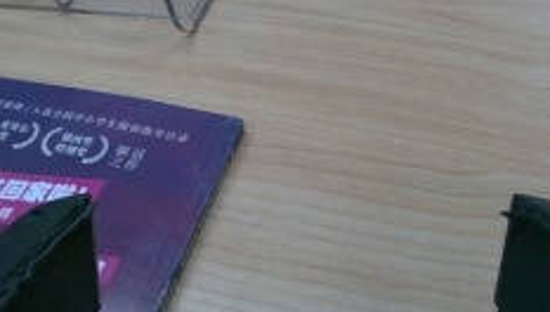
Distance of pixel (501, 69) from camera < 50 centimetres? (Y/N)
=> Y
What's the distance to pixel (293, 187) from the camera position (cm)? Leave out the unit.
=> 18.8
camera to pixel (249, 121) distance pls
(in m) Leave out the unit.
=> 0.212
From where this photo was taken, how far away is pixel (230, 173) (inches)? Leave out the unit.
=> 7.6
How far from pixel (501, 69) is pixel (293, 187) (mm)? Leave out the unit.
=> 104
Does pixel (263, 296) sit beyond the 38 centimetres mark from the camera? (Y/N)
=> N
